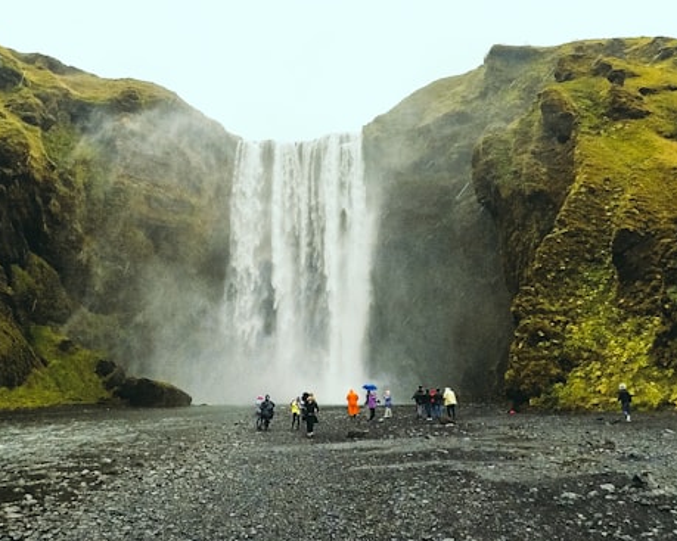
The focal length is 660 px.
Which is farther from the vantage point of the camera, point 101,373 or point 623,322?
point 101,373

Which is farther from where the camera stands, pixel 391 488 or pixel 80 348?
pixel 80 348

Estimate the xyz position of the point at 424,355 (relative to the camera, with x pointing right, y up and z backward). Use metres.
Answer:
(8.47, -8.22, -69.11)

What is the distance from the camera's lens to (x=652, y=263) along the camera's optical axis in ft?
137

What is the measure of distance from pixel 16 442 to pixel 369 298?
169ft

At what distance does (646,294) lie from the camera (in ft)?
136

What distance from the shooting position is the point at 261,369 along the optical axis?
79.8 meters

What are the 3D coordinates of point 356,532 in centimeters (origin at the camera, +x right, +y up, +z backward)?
(31, -532, -1454)

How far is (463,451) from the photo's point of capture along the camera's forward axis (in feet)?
83.3

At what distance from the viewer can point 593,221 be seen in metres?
47.0

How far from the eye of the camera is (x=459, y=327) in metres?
63.7

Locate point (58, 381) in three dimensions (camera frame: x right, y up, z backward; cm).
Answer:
(-2669, -1016, -6279)

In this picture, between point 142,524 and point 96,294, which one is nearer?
point 142,524

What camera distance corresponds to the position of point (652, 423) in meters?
31.9

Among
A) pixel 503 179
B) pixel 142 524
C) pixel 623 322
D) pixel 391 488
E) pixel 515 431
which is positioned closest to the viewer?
pixel 142 524

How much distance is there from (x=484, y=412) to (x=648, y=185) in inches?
766

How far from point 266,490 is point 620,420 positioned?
2118 cm

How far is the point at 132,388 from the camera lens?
63.9 meters

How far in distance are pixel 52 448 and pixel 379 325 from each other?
50457 mm

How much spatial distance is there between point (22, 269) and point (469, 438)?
2119 inches

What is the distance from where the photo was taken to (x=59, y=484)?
20.9 metres

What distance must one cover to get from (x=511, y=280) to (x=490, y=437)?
2702 cm

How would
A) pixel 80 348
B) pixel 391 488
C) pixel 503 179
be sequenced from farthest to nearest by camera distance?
pixel 80 348 > pixel 503 179 > pixel 391 488
